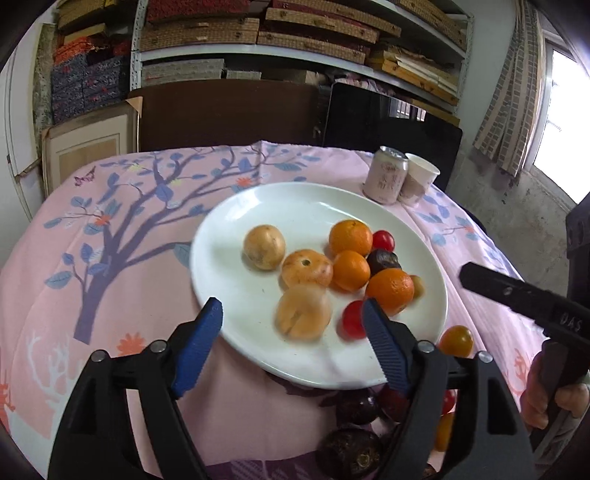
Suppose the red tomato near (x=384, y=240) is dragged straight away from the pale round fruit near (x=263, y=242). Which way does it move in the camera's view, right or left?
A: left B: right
B
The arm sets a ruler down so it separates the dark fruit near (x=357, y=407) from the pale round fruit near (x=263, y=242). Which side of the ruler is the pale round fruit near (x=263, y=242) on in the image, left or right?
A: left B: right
A
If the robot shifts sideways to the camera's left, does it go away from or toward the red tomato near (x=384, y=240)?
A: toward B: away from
B
